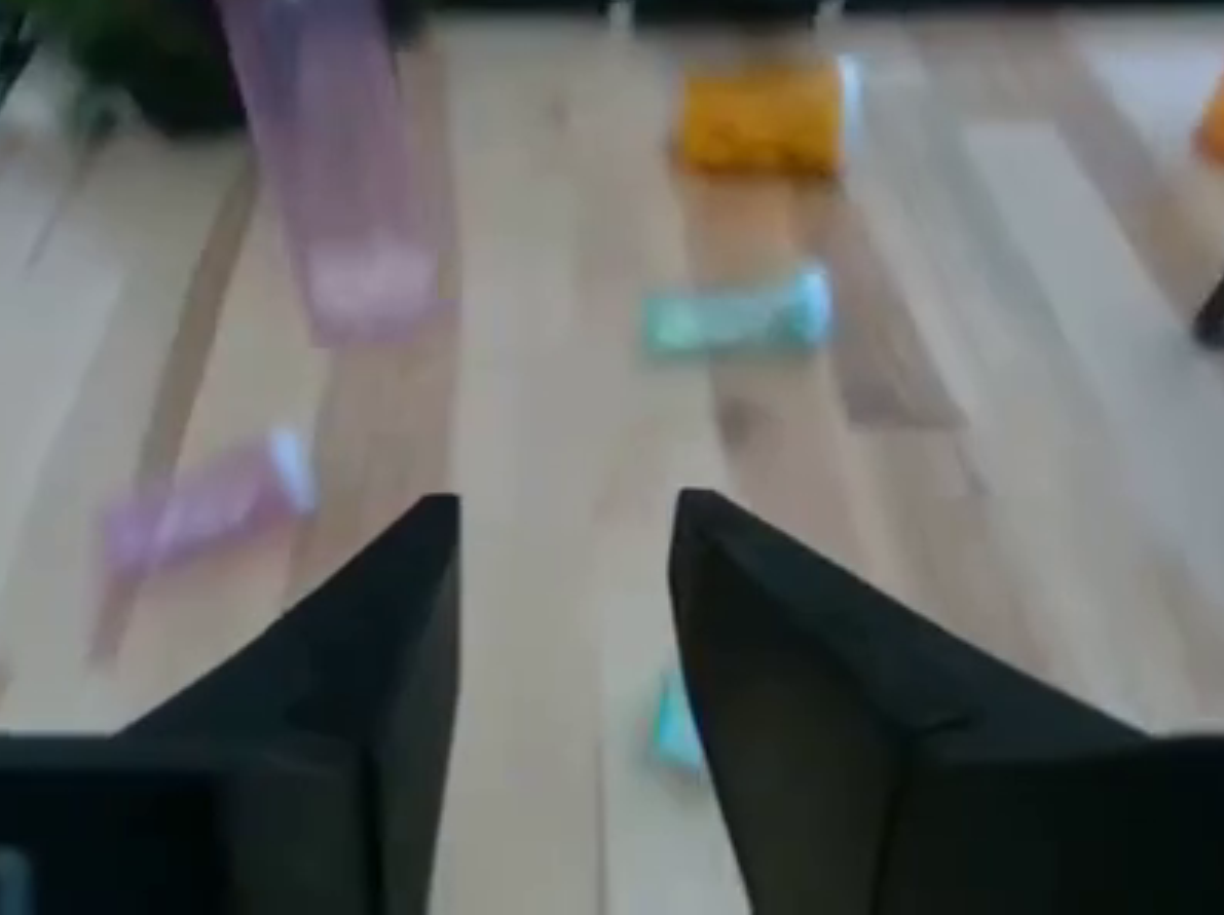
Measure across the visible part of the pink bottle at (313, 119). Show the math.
Physical span ≈ 2.3 cm
Endpoints: (250, 131), (401, 104)
Apparent span = √((401 − 250)² + (131 − 104)²) = 153 px
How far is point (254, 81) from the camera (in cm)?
14.7
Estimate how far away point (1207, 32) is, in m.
0.49
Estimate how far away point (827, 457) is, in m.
0.32
